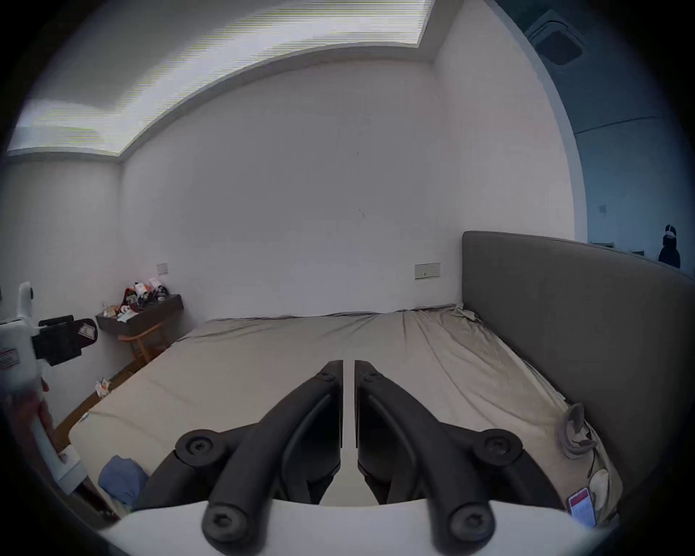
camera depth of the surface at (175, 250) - 133 centimeters
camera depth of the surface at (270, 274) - 134 centimeters
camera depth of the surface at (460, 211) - 118 centimeters
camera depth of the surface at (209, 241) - 131 centimeters
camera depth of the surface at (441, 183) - 114 centimeters
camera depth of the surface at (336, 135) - 110 centimeters
